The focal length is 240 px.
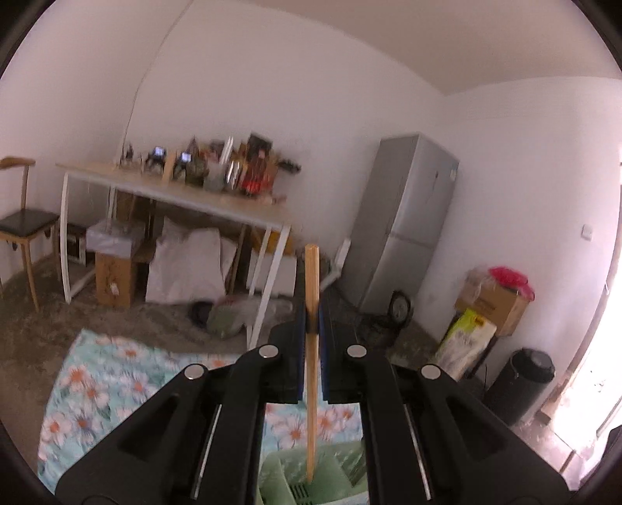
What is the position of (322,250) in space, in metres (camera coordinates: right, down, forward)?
(0.095, 0.033, 2.364)

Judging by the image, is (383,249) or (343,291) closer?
(383,249)

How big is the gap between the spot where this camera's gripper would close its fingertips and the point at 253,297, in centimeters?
130.4

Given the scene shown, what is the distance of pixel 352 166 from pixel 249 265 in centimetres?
138.4

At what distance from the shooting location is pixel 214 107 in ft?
5.784

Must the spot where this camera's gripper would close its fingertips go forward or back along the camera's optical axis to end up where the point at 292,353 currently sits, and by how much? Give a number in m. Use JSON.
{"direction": "back", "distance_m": 0.048}

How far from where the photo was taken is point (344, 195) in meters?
2.318

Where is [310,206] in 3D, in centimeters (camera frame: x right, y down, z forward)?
(-1.9, -37.9, 223.9)

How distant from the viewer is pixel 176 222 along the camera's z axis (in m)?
1.677

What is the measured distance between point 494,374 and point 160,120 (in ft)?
11.555

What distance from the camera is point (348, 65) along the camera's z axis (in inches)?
77.51

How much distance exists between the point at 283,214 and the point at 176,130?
154.8 centimetres

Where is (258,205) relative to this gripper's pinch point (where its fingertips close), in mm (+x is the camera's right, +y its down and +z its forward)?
(-270, -244, 1037)

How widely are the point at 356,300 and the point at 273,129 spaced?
172.0 cm

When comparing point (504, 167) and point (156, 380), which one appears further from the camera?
point (504, 167)

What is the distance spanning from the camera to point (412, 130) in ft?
7.601

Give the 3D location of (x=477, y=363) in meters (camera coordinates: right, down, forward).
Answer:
(1.248, 0.880, 1.331)

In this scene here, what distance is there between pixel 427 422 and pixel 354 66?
279.8cm

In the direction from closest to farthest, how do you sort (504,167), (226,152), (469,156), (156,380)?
(156,380)
(226,152)
(504,167)
(469,156)

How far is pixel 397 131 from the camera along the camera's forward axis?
89.96 inches

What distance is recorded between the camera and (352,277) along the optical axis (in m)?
2.223

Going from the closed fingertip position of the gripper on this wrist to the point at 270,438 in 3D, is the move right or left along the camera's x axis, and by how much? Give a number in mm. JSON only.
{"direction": "left", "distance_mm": 61}

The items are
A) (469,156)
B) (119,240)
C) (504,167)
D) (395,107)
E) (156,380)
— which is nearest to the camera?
(156,380)

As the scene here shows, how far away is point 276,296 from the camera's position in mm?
1787

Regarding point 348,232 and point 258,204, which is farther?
point 348,232

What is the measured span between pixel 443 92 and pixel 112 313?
3.855m

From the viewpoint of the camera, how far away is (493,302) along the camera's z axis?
1187 mm
